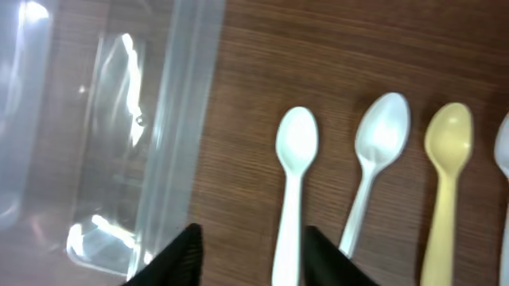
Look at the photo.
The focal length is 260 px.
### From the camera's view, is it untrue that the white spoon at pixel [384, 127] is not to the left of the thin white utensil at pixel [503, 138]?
yes

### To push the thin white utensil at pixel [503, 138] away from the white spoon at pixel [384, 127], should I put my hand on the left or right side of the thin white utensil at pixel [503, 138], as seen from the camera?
left

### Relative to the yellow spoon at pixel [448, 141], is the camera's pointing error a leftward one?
yes

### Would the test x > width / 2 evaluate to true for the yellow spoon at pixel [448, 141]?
yes

